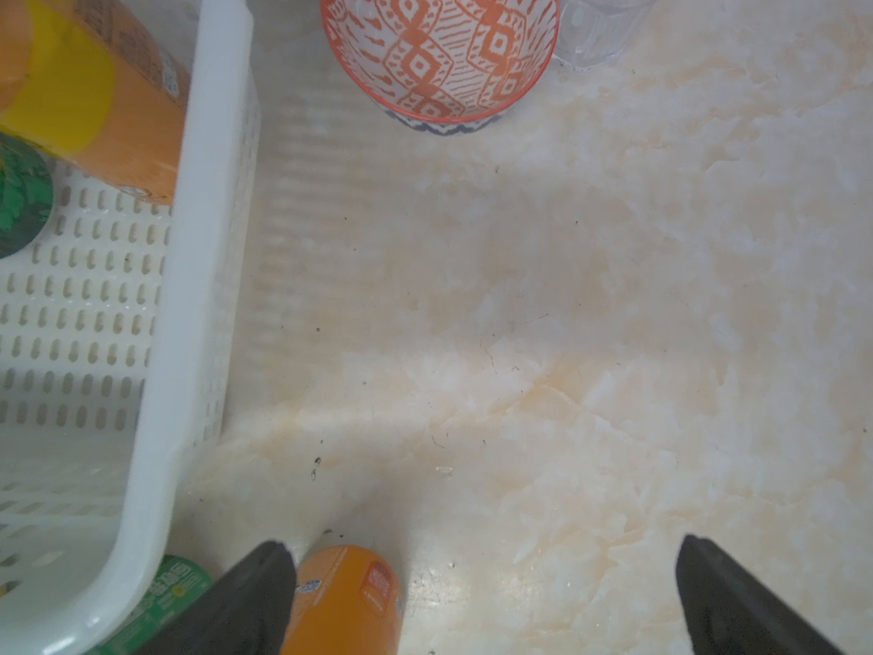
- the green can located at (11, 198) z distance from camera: 0.193 meters.
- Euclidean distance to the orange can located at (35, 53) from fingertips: 0.191 meters.
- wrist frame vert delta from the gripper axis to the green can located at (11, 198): Up 0.047 meters.
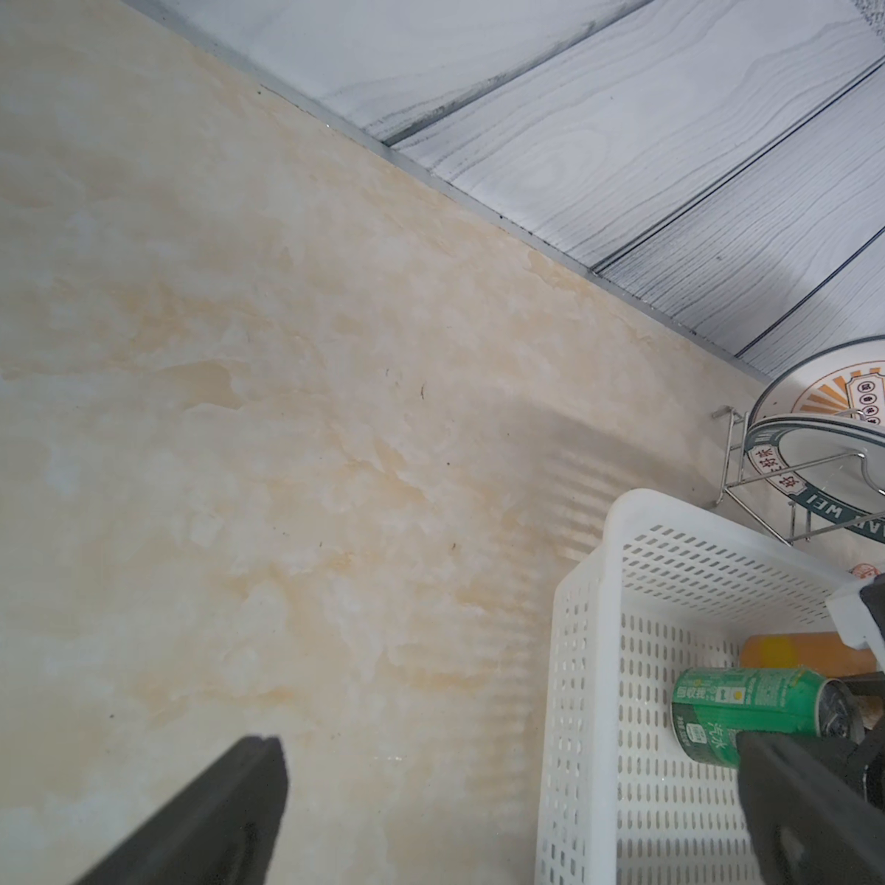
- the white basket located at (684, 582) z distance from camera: 0.374 meters.
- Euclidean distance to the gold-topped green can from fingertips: 0.310 meters.
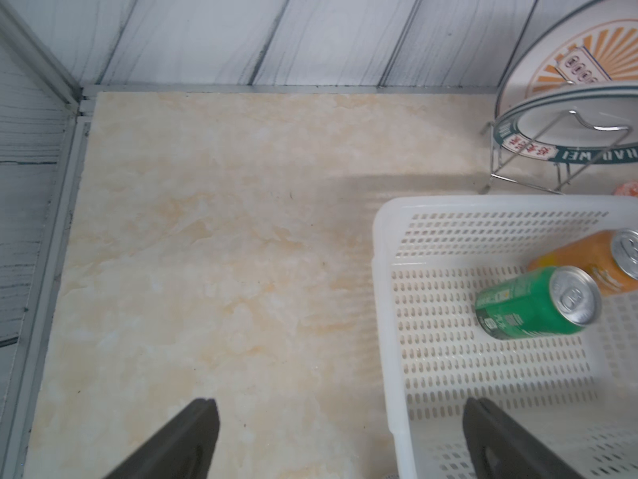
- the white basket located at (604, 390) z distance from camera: 0.339 meters.
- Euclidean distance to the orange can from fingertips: 0.337 meters.
